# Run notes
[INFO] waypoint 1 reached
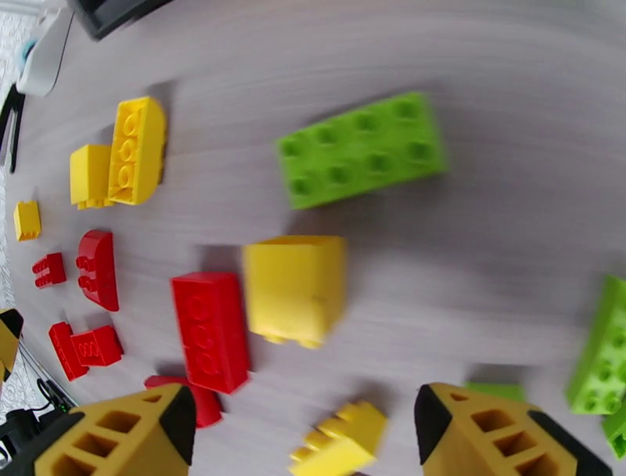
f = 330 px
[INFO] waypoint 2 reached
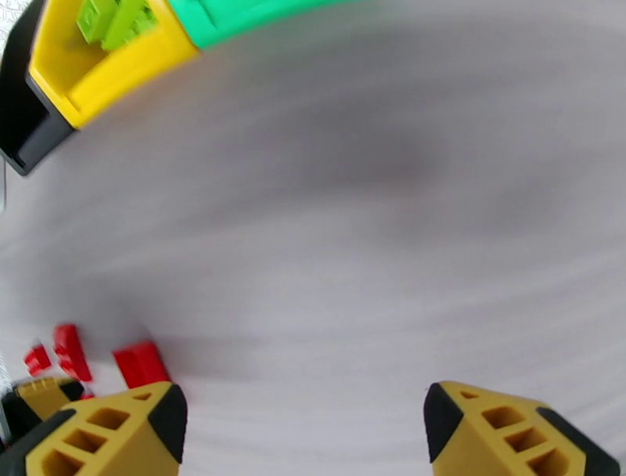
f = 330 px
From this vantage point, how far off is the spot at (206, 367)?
Close to 20.5 centimeters.
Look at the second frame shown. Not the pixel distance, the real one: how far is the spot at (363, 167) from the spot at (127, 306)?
Looks like 19.7 centimeters.
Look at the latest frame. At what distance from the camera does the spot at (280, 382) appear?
Roughly 18.9 centimeters from the viewpoint.
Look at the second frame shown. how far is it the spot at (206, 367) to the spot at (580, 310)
Roughly 23.8 centimeters in a straight line.
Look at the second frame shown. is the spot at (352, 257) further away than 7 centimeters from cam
yep
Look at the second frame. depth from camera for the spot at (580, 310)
Its depth is about 13.2 centimeters.
